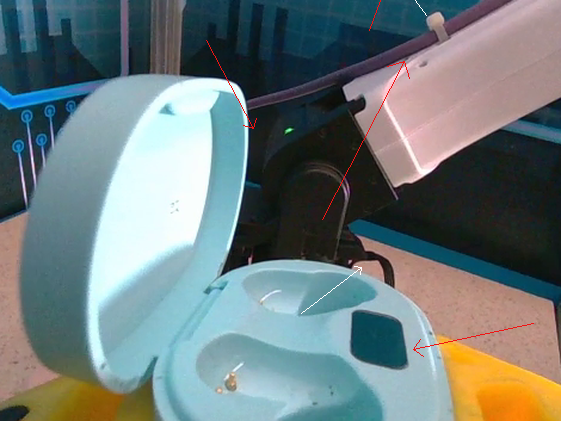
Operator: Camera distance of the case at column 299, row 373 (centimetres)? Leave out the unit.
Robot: 6.2
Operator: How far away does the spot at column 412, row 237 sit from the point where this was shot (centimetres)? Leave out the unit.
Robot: 75.2
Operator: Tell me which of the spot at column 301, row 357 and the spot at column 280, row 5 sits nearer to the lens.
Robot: spot at column 301, row 357
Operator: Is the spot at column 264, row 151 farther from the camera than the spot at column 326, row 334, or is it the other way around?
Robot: spot at column 264, row 151
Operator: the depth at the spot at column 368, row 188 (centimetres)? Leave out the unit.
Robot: 24.2
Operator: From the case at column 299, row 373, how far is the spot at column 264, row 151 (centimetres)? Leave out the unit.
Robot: 76.7
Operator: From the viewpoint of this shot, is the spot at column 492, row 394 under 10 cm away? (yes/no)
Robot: Yes.
